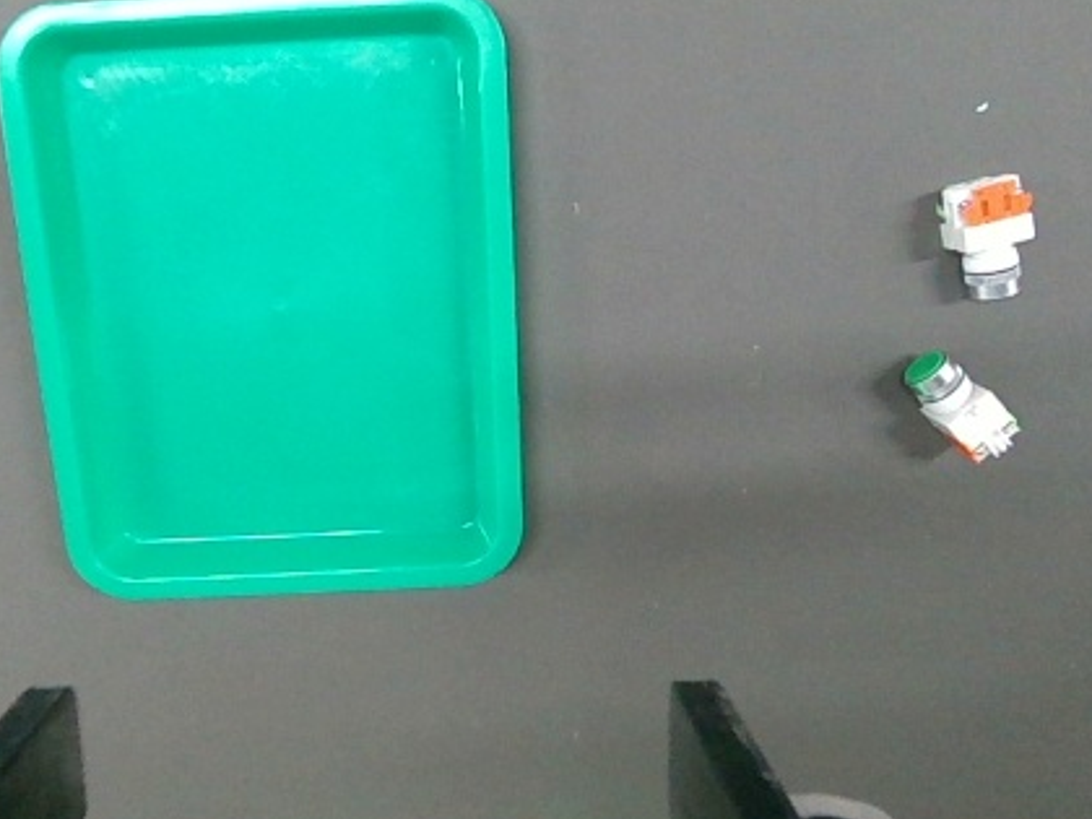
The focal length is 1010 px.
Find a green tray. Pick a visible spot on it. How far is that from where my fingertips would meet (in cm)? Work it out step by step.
Where the fingertips would meet: pixel (378, 750), depth ≈ 16.4 cm
Green tray: pixel (263, 175), depth ≈ 55.5 cm
Forward = object depth - fingertip depth = 55.5 - 16.4 = 39.1 cm
Right of the fingertips ≈ -8.8 cm
Down from the fingertips ≈ -16.9 cm
Straight-line distance = √(forward² + right² + down²) = √(39.1² + (-8.8)² + (-16.9)²) = 43.5 cm
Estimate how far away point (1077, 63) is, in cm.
54.0
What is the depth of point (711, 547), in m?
0.609
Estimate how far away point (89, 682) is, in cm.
63.2
